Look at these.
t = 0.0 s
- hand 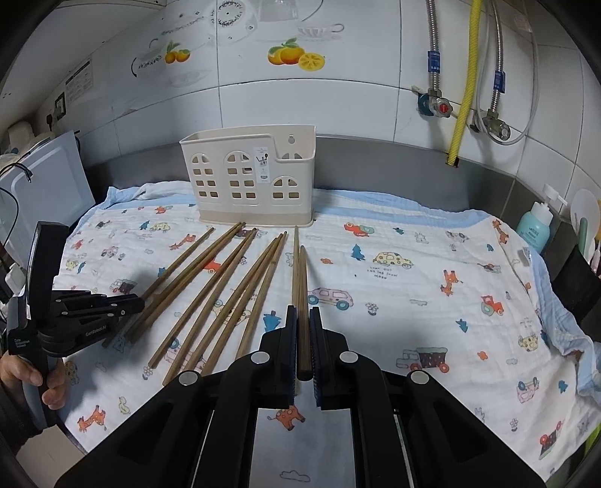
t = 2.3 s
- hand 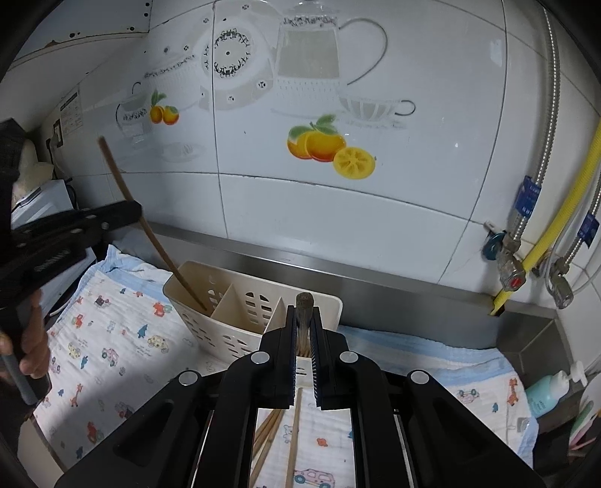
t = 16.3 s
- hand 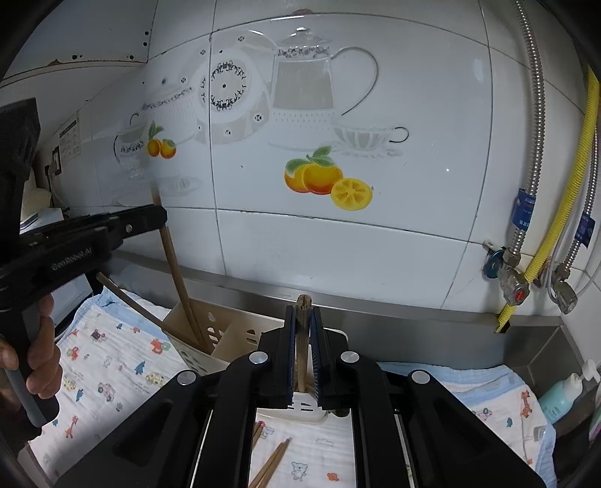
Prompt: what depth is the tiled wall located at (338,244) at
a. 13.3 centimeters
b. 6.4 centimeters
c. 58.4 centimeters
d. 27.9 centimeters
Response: d

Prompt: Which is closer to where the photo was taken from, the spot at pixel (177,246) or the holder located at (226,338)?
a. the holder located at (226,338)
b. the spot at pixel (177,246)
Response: a

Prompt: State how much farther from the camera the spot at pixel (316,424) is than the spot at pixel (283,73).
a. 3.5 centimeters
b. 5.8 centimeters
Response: b

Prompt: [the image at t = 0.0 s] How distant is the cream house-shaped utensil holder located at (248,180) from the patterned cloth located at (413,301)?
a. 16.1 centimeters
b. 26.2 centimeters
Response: b

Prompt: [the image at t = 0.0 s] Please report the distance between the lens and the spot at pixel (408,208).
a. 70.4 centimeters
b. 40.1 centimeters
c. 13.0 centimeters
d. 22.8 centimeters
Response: b

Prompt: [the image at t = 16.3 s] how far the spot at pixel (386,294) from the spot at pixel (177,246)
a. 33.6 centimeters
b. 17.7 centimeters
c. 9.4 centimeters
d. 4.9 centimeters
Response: a

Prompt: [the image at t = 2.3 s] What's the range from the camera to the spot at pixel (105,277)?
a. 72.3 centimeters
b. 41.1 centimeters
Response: b

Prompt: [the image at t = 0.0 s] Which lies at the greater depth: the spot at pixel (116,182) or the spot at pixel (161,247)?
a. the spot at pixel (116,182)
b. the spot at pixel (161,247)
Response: a

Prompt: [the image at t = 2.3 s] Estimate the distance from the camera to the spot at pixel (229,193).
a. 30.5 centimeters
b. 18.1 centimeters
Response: a

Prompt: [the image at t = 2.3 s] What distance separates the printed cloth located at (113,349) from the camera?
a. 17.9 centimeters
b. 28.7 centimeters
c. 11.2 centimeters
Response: b

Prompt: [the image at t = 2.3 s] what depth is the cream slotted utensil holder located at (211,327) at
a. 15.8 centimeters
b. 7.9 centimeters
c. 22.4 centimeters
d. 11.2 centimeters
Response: c

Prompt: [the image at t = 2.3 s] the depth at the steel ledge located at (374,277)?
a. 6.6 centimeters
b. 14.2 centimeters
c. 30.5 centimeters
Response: c

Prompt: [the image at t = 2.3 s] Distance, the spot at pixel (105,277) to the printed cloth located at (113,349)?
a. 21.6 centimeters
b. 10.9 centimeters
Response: a

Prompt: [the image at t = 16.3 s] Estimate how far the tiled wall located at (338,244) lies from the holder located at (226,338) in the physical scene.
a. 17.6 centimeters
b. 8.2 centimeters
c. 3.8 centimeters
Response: a

